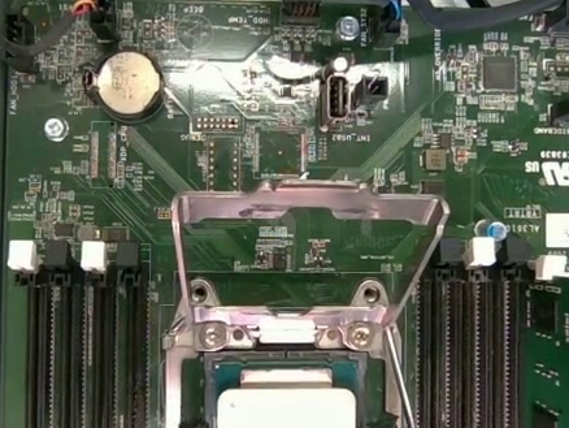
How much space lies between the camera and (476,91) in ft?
0.584

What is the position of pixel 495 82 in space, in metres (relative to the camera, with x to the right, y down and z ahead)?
(0.071, -0.044, 0.178)

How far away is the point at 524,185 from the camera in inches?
7.00

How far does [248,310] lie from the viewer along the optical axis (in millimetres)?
163

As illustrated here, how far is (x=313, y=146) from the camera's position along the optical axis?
0.562 feet

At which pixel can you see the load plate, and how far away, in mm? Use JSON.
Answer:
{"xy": [309, 204], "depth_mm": 170}

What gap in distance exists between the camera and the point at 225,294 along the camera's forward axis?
0.543 ft

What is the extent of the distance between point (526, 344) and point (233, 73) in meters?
0.128

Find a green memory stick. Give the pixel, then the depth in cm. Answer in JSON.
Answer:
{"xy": [555, 388], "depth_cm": 15.3}

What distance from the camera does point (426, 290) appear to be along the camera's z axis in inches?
6.69

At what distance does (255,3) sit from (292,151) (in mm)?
51

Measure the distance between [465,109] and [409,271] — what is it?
58 millimetres

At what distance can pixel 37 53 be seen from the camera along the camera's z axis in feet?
0.491

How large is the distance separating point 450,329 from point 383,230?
1.51 inches

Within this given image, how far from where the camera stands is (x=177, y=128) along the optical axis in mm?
167

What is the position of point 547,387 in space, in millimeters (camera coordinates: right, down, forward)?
(79, 52, 156)
